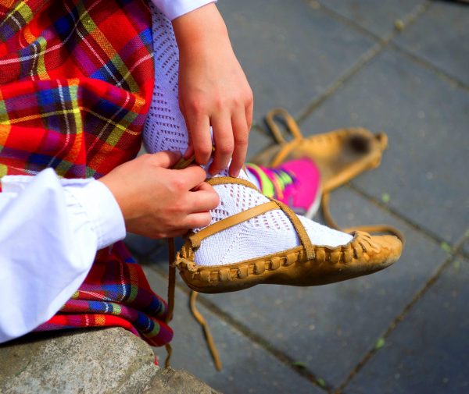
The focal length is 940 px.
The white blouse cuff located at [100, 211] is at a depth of 0.955 m.
